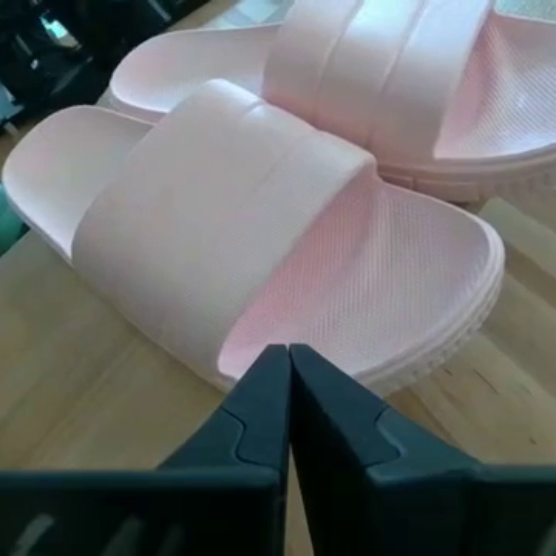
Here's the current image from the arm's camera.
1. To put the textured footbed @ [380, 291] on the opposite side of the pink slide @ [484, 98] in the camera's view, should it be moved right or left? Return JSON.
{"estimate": "right"}
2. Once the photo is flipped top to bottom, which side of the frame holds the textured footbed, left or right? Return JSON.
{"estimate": "right"}
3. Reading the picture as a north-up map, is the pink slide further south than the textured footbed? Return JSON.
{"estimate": "no"}
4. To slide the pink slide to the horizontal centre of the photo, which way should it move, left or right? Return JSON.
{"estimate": "left"}
